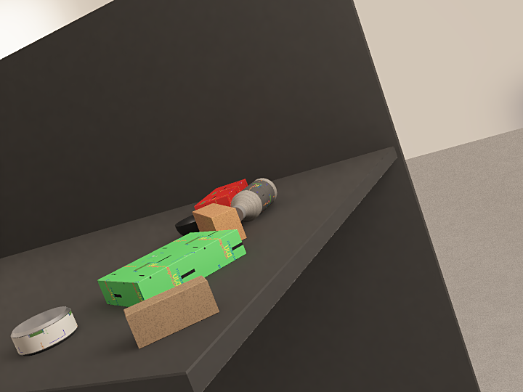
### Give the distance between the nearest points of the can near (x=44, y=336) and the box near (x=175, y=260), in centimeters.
around 6.5 centimetres

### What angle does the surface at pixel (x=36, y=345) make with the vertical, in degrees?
around 0°

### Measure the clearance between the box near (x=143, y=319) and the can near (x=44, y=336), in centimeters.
around 16.3 centimetres

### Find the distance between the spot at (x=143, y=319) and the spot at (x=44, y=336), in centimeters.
around 20.5 centimetres

